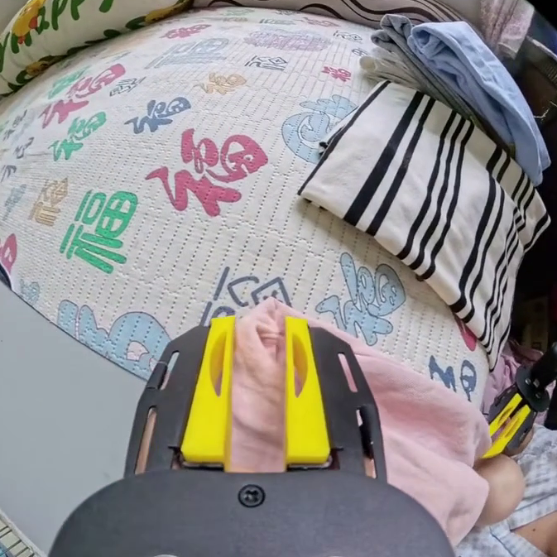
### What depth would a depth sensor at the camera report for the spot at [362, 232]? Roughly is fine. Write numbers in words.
Nine inches.

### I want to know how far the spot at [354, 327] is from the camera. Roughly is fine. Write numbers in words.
Eight inches.

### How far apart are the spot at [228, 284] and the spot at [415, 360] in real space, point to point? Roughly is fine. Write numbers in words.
Eight inches.

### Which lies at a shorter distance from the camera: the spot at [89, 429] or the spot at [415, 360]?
The spot at [89, 429].

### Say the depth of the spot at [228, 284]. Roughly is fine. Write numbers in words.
Eight inches.

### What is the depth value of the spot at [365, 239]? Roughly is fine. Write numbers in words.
Nine inches.

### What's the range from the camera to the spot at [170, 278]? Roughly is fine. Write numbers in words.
Eight inches.

